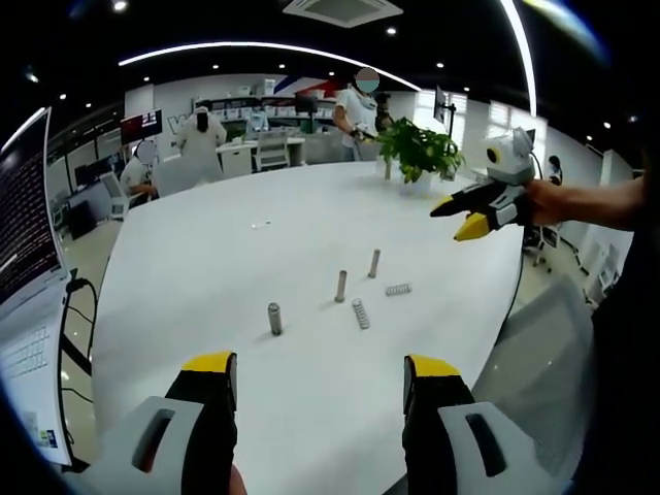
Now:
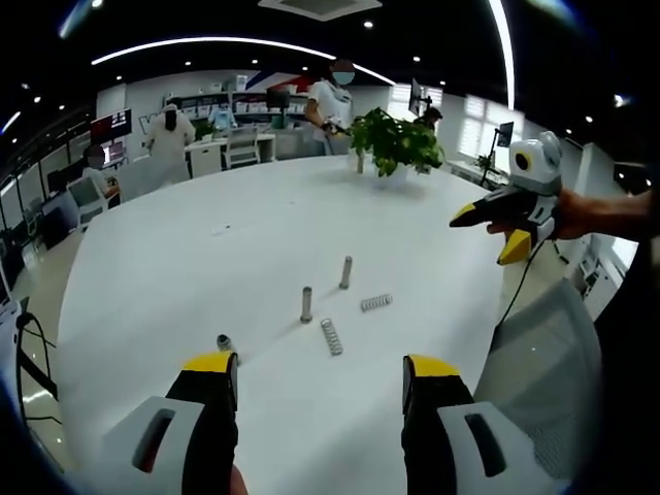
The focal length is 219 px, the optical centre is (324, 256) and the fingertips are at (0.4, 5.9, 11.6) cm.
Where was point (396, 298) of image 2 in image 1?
[416, 287]
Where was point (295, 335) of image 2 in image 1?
[329, 312]
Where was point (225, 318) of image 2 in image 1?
[268, 295]
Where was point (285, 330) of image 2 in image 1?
[321, 307]
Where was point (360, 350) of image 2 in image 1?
[385, 328]
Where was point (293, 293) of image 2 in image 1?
[328, 278]
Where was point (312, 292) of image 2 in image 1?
[347, 276]
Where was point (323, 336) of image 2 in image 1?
[353, 314]
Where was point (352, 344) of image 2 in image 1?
[379, 322]
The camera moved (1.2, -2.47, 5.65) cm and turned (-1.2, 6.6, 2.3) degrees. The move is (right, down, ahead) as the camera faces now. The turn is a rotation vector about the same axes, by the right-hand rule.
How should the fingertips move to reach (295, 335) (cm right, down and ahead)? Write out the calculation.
In image 1: (329, 312)
Lens distortion: too large to triangulate
Depth by eye ≈ 27.2 cm
Right of the camera ≈ -3.9 cm
Down from the camera ≈ 10.3 cm
Offset = (right, down, depth) - fingertips = (-3.9, 10.3, 27.2) - (0.4, 5.9, 11.6) = (-4.3, 4.4, 15.6) cm
Would the fingertips close on that exact spot? no
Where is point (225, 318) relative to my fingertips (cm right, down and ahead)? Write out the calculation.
In image 1: (268, 295)
Lens distortion: too large to triangulate
Depth by eye ≈ 28.1 cm
Right of the camera ≈ -14.2 cm
Down from the camera ≈ 8.8 cm
Offset = (right, down, depth) - fingertips = (-14.2, 8.8, 28.1) - (0.4, 5.9, 11.6) = (-14.6, 2.9, 16.5) cm
Would the fingertips close on that exact spot? no
